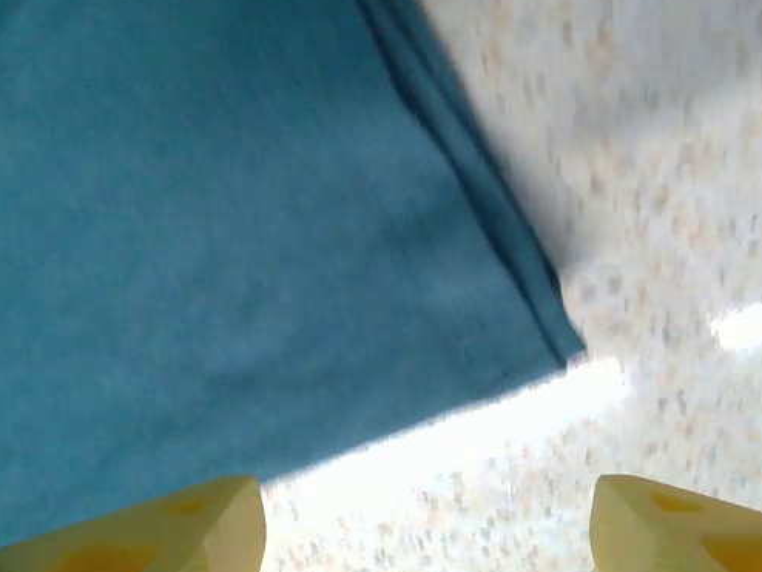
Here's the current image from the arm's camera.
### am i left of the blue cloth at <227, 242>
no

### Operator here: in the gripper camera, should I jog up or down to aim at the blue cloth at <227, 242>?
up

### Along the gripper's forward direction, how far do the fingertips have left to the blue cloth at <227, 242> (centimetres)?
about 7 centimetres

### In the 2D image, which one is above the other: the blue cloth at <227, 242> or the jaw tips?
the blue cloth at <227, 242>

